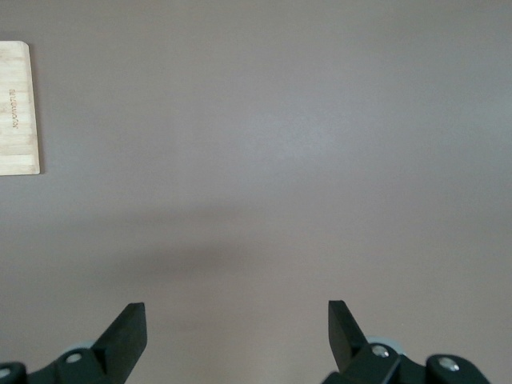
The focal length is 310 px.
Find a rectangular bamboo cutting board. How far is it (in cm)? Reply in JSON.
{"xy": [18, 132], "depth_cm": 56.4}
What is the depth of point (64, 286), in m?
0.601
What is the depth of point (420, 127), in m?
0.596
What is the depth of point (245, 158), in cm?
59.1
